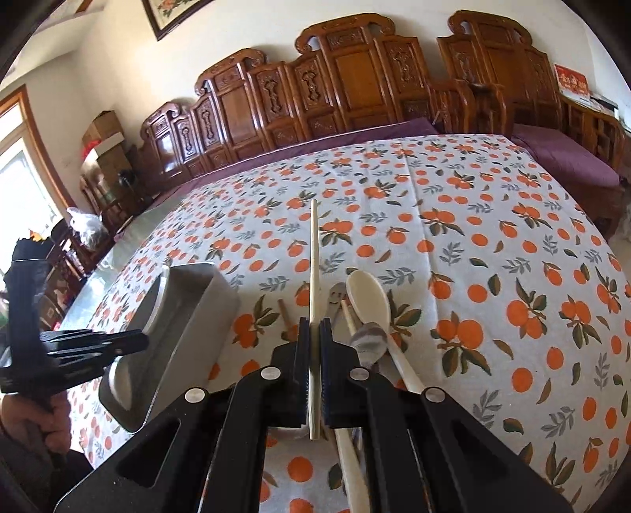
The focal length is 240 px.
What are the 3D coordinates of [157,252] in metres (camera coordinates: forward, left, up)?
(0.486, 0.370, 0.032)

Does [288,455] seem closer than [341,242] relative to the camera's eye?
Yes

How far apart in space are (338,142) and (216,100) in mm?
859

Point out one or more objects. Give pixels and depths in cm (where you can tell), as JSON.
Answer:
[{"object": "orange-print tablecloth", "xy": [473, 236], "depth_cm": 23.6}, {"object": "metal spoon", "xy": [368, 339], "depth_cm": 19.2}, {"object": "metal handle", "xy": [337, 294], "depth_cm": 24.3}, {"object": "cream plastic spoon", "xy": [368, 302], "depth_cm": 21.0}, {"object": "single pale wooden chopstick", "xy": [313, 276]}]

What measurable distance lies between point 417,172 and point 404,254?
0.208 meters

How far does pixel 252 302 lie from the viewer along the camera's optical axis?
272 mm

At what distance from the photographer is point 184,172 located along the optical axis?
1486mm

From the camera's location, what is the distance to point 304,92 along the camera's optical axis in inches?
39.98

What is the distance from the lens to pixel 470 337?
0.538 ft

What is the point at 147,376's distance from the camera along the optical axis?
0.766 ft

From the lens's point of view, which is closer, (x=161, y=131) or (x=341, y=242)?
(x=341, y=242)

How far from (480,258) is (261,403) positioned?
0.247 metres

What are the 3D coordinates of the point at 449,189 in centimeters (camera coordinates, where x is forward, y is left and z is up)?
(31.0, -20.3, 11.5)

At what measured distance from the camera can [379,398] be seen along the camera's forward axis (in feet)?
0.210

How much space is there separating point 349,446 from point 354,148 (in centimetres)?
57.9

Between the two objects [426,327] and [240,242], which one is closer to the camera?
[426,327]

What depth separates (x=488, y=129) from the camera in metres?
0.572

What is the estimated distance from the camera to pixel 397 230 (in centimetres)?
28.3
